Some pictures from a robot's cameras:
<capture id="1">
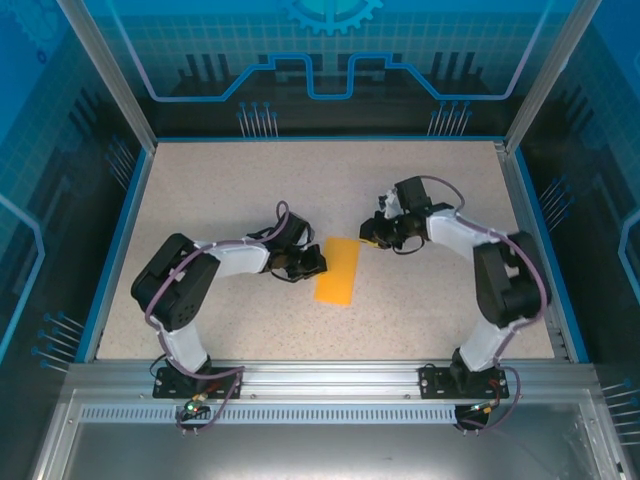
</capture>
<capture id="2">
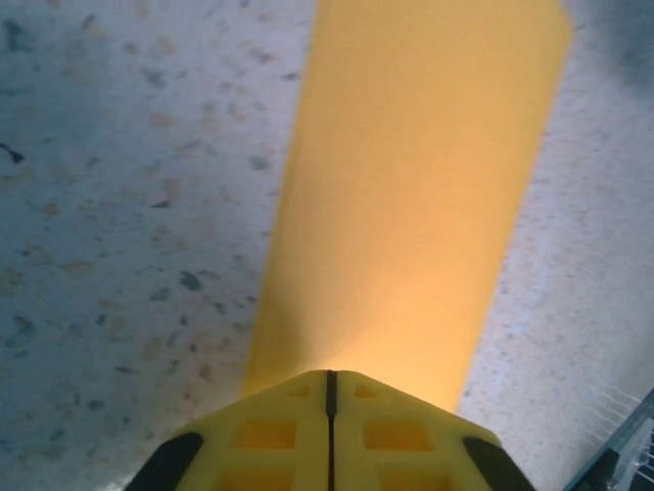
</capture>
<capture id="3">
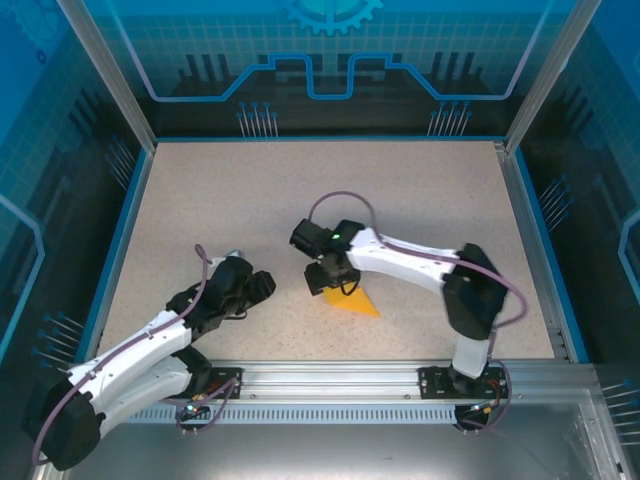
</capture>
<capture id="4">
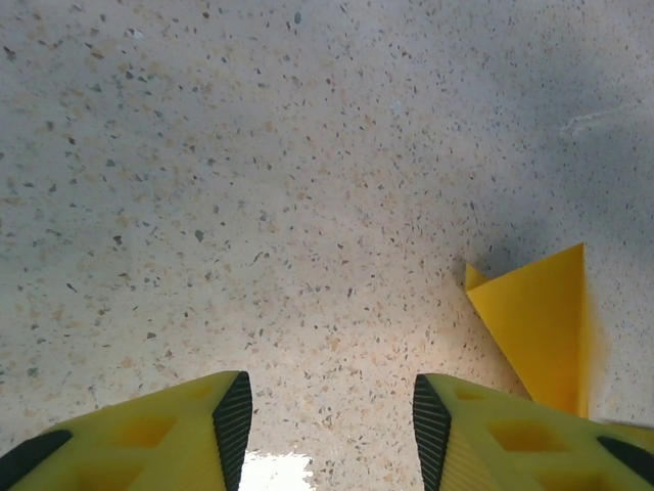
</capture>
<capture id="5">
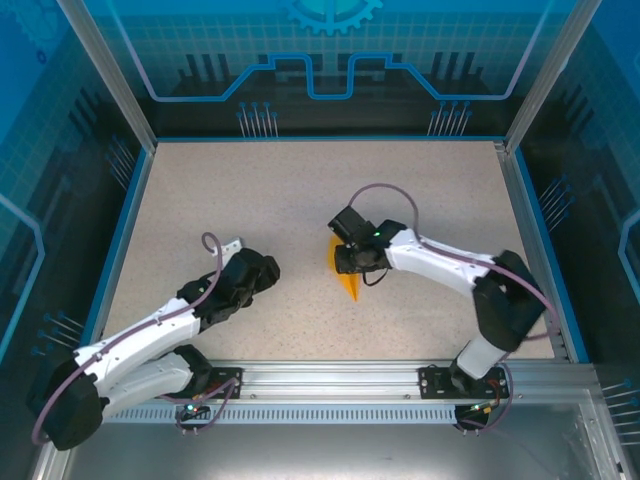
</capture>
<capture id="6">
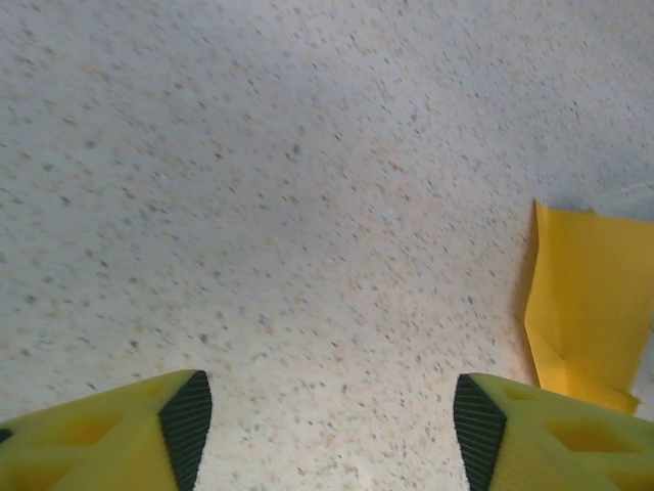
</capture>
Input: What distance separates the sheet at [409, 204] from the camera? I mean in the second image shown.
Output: 109 millimeters
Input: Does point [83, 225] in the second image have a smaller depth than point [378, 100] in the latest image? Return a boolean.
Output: true
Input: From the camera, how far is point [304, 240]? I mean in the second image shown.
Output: 91 millimeters
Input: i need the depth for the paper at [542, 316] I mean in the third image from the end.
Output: 217 millimeters
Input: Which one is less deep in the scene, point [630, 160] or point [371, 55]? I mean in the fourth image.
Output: point [371, 55]
